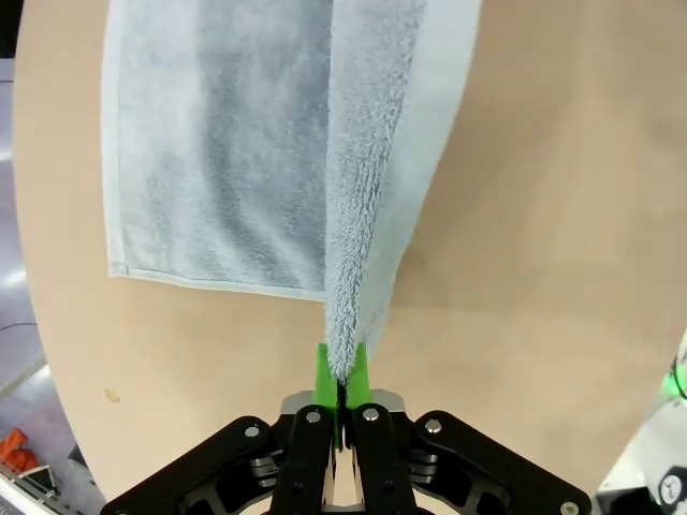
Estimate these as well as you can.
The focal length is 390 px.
The spot at (203,208) is more remote from the camera than the spot at (587,217) by 3.7 centimetres.
The spot at (129,244) sits 26.5 centimetres from the camera.
Seen from the camera, the spot at (155,438) lies at a depth of 33.8 centimetres.
From where the picture was taken, the spot at (656,300) is about 21.4 centimetres away.
The estimated depth of the spot at (459,363) from the camera is 25.4 centimetres.
